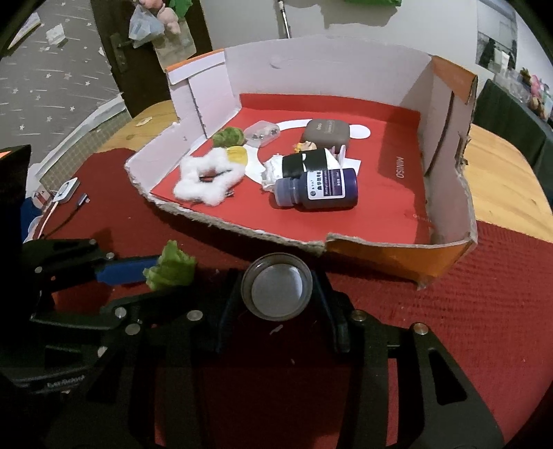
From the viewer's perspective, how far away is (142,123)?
415 millimetres

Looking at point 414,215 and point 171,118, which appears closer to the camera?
point 414,215

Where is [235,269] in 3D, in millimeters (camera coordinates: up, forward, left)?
(-27, 114, 21)

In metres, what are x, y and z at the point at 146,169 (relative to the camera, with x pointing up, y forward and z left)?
(0.054, 0.191, 0.136)

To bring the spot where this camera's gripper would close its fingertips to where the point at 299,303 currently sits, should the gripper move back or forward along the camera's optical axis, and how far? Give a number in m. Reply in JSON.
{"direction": "back", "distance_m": 0.022}

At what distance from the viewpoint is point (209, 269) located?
0.144 metres

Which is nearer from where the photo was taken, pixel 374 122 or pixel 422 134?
pixel 422 134

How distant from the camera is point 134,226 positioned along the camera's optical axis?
0.610ft

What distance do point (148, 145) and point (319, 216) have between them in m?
0.187

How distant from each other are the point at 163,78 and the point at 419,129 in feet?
4.565

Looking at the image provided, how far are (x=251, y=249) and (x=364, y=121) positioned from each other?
209 mm

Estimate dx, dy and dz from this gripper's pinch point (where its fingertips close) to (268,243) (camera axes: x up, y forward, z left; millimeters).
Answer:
(20, 20, 5)

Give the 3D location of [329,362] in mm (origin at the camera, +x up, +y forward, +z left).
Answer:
(-79, 97, -30)

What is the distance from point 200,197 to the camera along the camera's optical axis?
16.9 centimetres

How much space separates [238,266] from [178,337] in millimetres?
82

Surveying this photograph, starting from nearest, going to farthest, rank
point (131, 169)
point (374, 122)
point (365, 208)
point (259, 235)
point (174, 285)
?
point (259, 235)
point (174, 285)
point (365, 208)
point (131, 169)
point (374, 122)

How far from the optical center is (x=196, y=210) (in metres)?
0.171

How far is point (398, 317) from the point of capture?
103mm

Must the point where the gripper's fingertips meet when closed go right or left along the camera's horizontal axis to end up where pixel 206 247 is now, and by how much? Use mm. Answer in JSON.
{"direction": "left", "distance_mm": 53}

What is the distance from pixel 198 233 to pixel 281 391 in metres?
0.131

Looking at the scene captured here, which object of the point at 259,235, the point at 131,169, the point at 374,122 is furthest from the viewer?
the point at 374,122

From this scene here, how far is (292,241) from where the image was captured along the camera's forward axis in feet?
0.295

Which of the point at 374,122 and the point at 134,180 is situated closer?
the point at 134,180

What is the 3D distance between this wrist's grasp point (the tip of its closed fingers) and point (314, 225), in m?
0.046

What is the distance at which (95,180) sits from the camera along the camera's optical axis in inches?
11.11

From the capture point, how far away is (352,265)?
12.9cm

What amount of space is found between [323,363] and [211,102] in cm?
30.6
